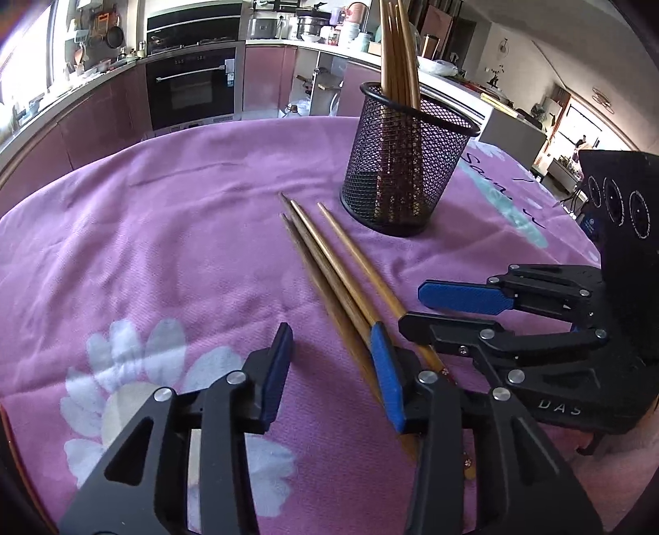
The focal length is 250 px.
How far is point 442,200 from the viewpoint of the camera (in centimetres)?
23.3

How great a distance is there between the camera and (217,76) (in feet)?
4.67

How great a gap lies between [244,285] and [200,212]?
74 millimetres

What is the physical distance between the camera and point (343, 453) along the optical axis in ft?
0.30

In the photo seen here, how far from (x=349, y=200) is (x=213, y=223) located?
0.10 metres

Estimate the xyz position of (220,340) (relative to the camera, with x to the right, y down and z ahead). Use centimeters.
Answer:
(-5.6, 3.8, 11.6)

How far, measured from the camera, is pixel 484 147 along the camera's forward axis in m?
0.39

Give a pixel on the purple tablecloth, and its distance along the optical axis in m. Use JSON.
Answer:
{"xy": [165, 247], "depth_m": 0.141}

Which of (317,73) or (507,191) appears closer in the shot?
(507,191)

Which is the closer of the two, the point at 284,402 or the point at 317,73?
the point at 284,402

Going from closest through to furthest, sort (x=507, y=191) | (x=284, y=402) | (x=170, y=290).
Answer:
(x=284, y=402) < (x=170, y=290) < (x=507, y=191)

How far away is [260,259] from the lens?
0.15 meters

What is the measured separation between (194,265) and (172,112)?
7.181 ft

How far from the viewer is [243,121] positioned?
0.797 ft

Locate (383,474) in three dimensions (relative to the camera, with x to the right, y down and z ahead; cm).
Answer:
(2.4, 9.7, 8.6)

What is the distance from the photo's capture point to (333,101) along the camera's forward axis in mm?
1337

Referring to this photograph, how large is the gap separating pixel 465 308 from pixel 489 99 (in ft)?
3.43

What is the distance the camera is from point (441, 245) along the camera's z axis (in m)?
0.19
